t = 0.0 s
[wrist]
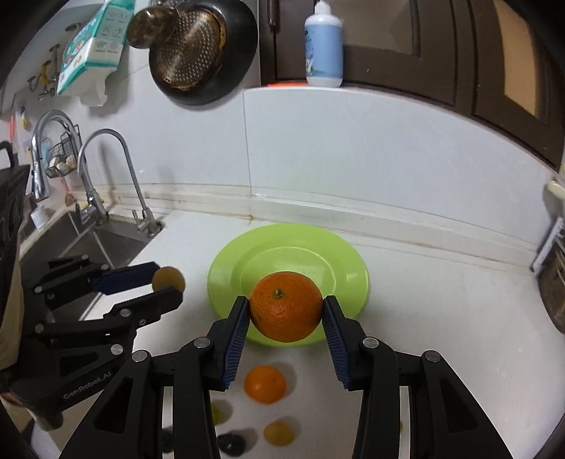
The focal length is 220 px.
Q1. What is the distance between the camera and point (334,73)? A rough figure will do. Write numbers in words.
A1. Ten inches.

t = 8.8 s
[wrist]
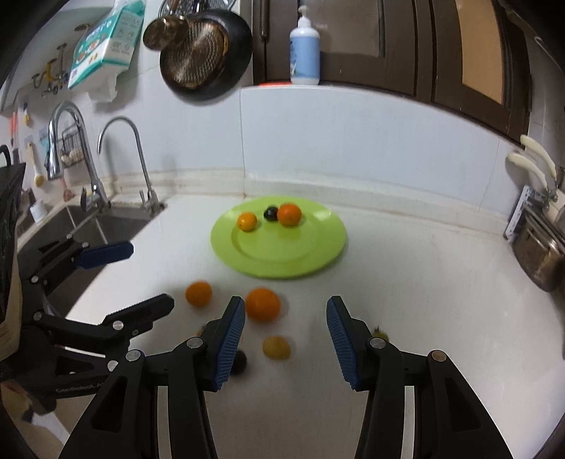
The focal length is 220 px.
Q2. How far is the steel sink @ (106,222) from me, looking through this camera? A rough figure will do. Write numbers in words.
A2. Eighteen inches.

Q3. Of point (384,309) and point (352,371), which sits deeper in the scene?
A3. Point (384,309).

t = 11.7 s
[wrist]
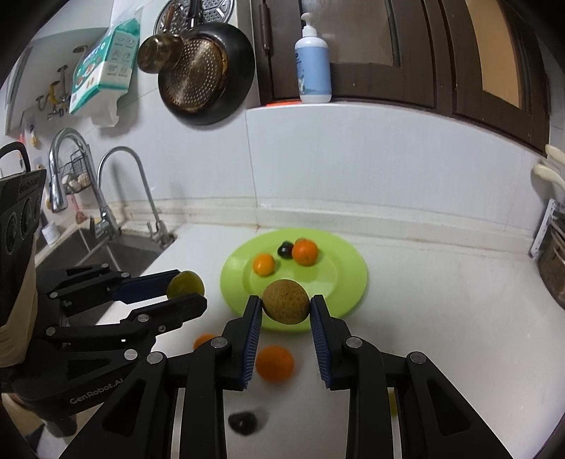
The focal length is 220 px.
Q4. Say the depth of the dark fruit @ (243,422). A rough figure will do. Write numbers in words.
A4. Six inches.

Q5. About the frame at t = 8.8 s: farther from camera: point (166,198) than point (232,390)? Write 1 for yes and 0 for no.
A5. 1

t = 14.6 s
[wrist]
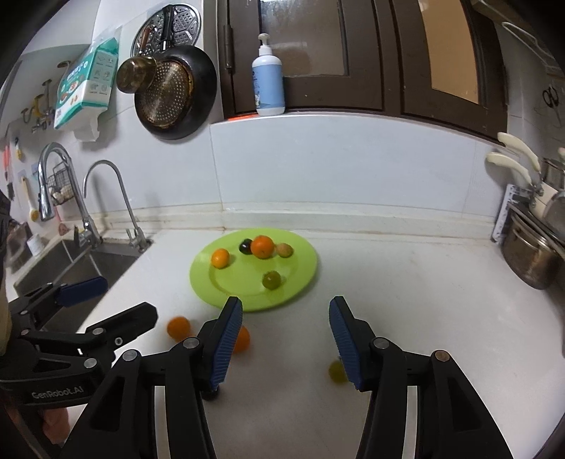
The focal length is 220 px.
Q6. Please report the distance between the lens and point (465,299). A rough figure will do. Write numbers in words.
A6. Ten inches.

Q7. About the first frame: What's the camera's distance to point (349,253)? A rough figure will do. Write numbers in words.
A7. Twelve inches.

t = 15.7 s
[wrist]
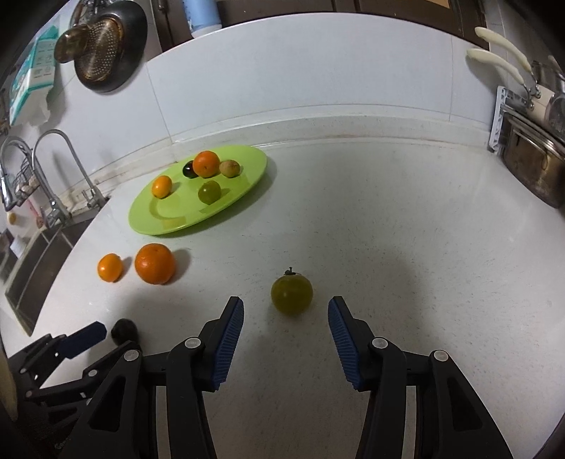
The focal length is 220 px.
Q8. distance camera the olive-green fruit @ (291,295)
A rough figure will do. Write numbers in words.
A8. Five inches.

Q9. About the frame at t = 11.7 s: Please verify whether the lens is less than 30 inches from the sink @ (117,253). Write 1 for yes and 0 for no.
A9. 1

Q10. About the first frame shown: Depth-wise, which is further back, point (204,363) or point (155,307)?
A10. Point (155,307).

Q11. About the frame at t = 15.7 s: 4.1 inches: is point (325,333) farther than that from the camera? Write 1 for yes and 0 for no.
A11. 1

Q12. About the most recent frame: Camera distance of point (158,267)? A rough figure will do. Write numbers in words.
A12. Six inches.

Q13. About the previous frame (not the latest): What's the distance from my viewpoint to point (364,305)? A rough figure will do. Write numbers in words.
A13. Twelve inches.

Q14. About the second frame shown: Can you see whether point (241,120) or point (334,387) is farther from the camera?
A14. Point (241,120).

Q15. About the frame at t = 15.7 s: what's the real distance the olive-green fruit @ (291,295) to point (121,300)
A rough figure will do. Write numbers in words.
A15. Seven inches.

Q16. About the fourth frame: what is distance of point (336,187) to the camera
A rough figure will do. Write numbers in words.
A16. Seventeen inches.

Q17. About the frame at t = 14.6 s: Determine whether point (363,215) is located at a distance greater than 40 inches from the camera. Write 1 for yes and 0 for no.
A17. 0

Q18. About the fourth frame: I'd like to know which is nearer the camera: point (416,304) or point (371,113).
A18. Point (416,304).

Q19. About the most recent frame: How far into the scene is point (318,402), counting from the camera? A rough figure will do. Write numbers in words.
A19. Four inches.

